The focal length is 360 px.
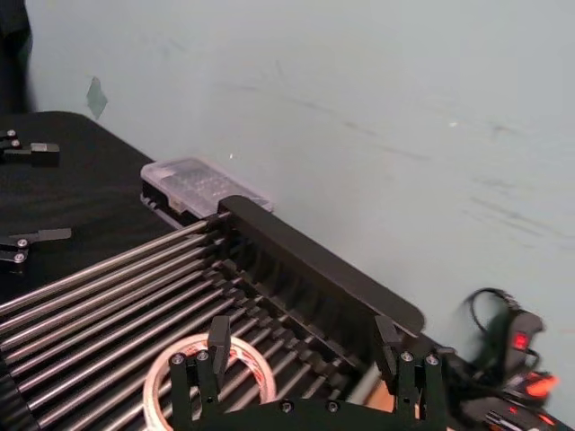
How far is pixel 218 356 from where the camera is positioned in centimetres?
15.7

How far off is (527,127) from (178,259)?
31.0 cm

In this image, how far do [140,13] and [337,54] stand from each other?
0.341 metres

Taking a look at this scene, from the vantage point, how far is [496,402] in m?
0.282

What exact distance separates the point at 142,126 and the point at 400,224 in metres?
0.461

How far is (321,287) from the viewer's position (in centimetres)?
29.7

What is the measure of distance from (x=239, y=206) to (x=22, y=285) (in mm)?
216

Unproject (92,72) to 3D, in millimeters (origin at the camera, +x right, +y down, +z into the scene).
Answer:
(-363, -273, 643)

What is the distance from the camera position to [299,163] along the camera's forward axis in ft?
1.340

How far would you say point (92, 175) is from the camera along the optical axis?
1.681ft

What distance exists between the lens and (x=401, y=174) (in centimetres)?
33.5

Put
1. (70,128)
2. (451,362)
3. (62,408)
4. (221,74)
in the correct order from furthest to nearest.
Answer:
1. (70,128)
2. (221,74)
3. (451,362)
4. (62,408)

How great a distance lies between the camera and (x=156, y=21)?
19.36 inches

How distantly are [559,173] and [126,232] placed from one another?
43.0cm

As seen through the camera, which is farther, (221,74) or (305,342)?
(221,74)

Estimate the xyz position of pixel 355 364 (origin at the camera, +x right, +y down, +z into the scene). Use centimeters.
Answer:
(5.6, 12.2, 30.1)

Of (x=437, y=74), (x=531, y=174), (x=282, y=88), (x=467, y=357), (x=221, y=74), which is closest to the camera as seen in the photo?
(x=531, y=174)

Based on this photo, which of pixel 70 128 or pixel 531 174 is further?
pixel 70 128

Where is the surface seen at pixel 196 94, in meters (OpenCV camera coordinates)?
(-0.129, -0.174, 0.484)

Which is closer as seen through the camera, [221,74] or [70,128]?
[221,74]

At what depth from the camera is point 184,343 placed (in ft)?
0.918

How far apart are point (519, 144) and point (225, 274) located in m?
0.291

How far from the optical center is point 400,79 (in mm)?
310
